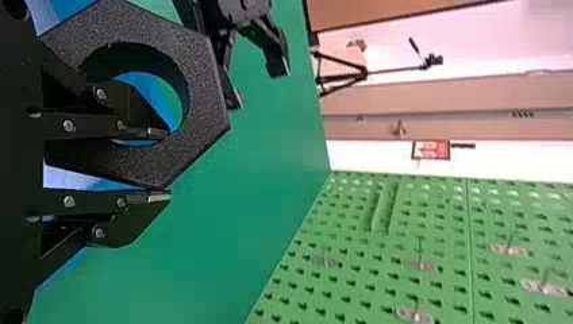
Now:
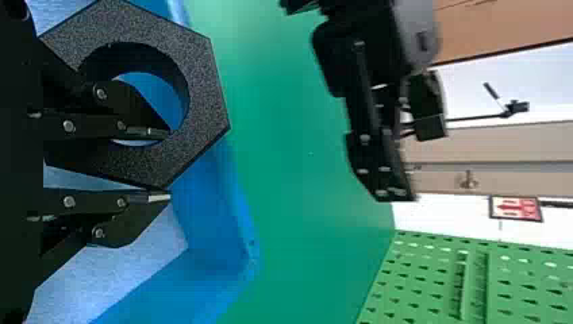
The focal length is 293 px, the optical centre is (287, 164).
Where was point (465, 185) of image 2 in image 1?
[396, 133]
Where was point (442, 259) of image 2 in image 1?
[364, 190]
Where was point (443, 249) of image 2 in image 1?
[366, 182]
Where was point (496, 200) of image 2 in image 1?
[418, 144]
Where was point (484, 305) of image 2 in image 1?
[388, 220]
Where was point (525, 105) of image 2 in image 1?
[439, 59]
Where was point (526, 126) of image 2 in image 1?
[453, 81]
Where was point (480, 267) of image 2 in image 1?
[391, 194]
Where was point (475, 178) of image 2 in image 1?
[403, 127]
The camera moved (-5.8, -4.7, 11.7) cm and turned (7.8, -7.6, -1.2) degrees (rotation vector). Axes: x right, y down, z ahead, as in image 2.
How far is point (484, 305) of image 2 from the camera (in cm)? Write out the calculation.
In image 1: (388, 220)
Lens distortion: small
With the camera's turn undone = (388, 220) rotated by (-7.8, 7.6, 1.2) degrees = (437, 270)
Shift in x = 437 − 484 = -47 px
Pixels from centre = 437 − 287 = 150 px
Depth = (focal length × move right − pixels from centre × move ahead) ÷ shift = (293 × (-5.8) − 150 × 11.7) ÷ (-47) = (-1699.4 − 1755) ÷ (-47) = -3454.4 ÷ (-47) = 73.5 cm
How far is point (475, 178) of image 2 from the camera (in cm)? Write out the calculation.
In image 1: (403, 127)
Lens distortion: small
With the camera's turn undone = (403, 127) rotated by (-7.8, 7.6, 1.2) degrees = (450, 169)
Shift in x = 450 − 475 = -25 px
Pixels from centre = 450 − 287 = 163 px
Depth = (focal length × move right − pixels from centre × move ahead) ÷ shift = (293 × (-5.8) − 163 × 11.7) ÷ (-25) = (-1699.4 − 1907.1) ÷ (-25) = -3606.5 ÷ (-25) = 144.3 cm
